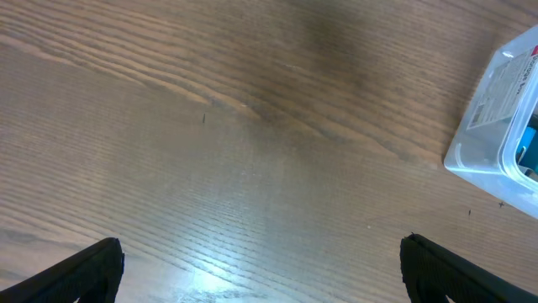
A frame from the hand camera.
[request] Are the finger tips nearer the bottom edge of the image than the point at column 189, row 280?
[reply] no
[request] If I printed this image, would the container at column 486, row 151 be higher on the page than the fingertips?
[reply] yes
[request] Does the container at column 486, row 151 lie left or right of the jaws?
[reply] right
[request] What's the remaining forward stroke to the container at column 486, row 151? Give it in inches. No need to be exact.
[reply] 6 inches
